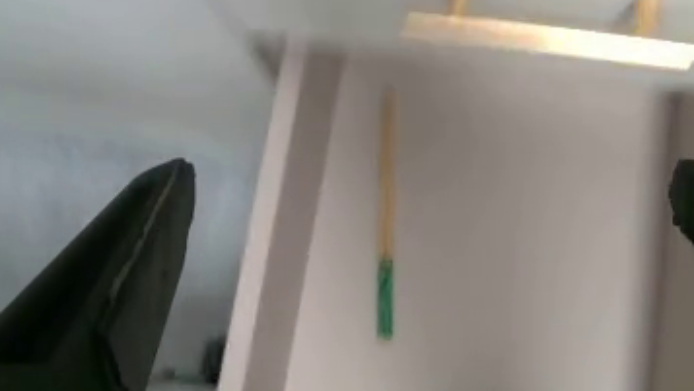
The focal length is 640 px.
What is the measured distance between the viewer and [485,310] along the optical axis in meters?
0.567

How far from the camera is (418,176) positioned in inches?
23.16

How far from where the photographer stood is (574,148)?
574 mm

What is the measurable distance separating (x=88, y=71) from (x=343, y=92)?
0.230 metres

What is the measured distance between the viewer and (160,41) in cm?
48.0

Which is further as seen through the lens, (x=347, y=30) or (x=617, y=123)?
(x=617, y=123)

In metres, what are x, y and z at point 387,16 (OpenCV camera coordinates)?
(0.025, -0.106, 0.374)

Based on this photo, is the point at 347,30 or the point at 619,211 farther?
the point at 619,211

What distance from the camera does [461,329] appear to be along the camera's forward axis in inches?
22.32

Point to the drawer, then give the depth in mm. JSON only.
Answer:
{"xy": [273, 290], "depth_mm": 481}

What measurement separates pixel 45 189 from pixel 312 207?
63.8cm

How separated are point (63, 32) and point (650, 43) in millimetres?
414

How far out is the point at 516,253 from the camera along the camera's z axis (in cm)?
57.0

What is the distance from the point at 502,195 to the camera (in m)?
0.578

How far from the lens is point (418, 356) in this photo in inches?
22.37

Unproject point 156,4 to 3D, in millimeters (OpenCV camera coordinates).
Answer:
(-120, -121, 414)

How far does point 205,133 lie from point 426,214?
32.0 centimetres

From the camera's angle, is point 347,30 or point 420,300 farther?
point 420,300
